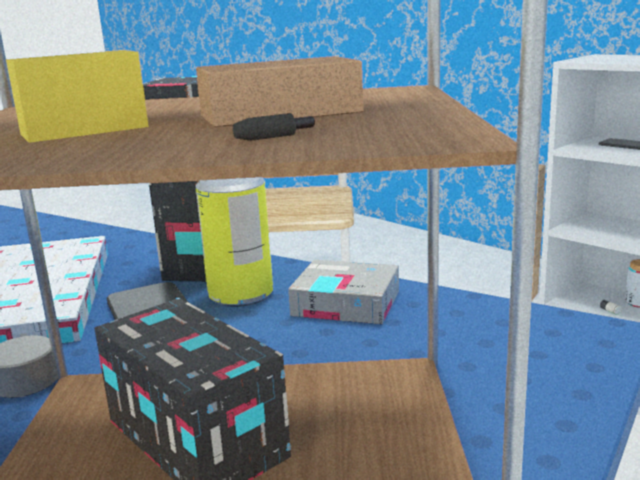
In this image, the depth of the block located at 77,94 is roughly 34.3 cm.
Measured from the camera, point 569,143 is 183.9 cm away.
Checking the box located at 195,393 against point 595,228, the farther from the camera turns out to be point 595,228.
The estimated depth of point 344,131 from the camera is 32.3 cm.
The vector from the box located at 195,393 to point 186,319 has a length of 9.6 cm.
The z-distance from the camera to point 335,475 is 41.6 cm.
